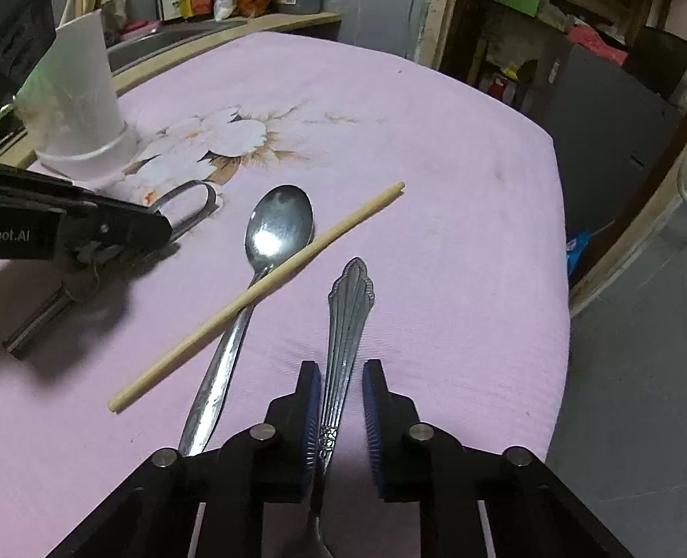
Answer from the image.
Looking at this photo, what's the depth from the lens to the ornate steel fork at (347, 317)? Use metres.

roughly 0.137 m

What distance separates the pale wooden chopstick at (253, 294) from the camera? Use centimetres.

roughly 13.9 cm

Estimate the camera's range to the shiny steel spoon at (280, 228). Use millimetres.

roughly 152 mm

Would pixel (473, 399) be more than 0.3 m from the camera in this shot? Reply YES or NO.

NO

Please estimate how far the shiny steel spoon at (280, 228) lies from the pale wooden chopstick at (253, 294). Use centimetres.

roughly 3.5 cm

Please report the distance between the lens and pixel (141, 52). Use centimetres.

roughly 55.4 cm

